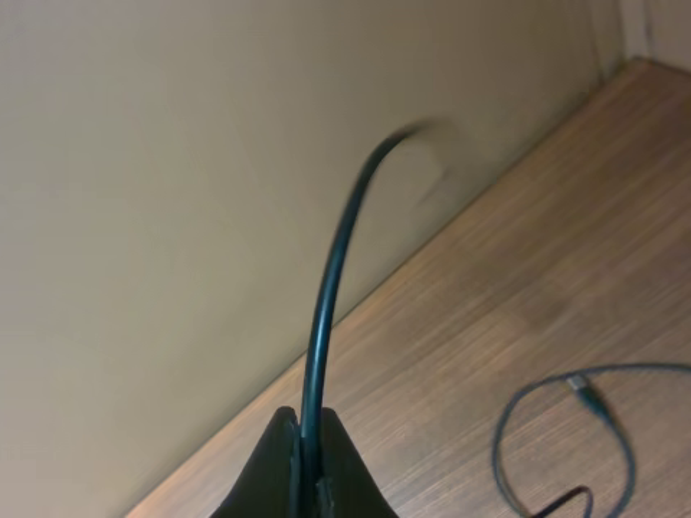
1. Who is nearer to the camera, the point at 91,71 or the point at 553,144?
the point at 91,71
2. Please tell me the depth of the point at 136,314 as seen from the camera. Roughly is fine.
about 51 centimeters
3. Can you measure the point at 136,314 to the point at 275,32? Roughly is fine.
about 33 centimeters
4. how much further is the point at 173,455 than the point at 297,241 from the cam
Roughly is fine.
about 15 centimeters
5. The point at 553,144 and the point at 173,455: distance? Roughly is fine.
about 69 centimeters
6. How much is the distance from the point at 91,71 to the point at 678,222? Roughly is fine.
about 55 centimeters
